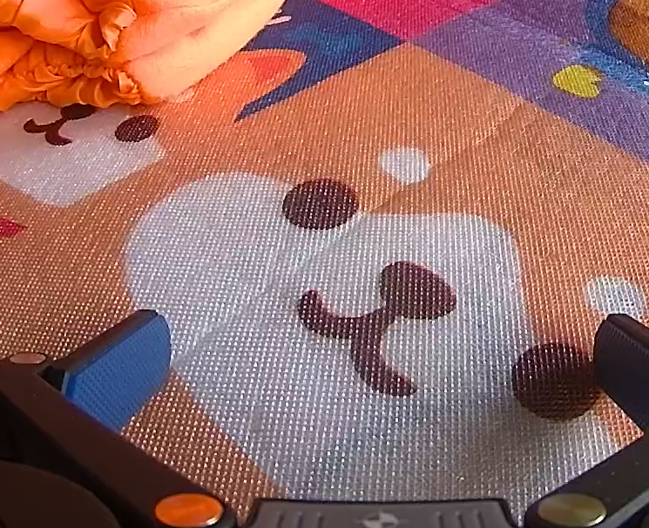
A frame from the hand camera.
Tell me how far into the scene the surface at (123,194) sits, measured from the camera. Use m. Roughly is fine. About 0.20 m from the camera.
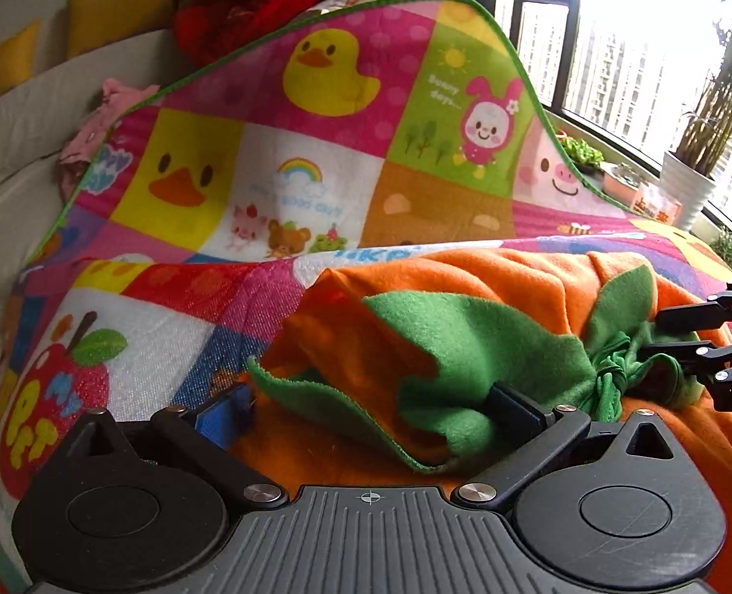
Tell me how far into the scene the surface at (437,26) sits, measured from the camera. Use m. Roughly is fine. About 0.35 m from the camera.
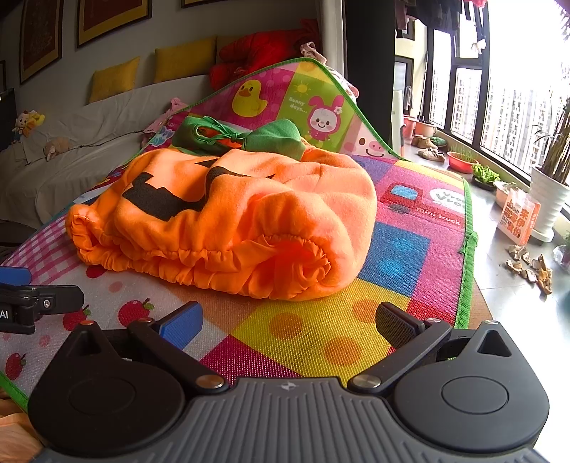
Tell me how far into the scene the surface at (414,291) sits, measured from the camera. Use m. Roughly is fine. About 0.20 m from the camera.
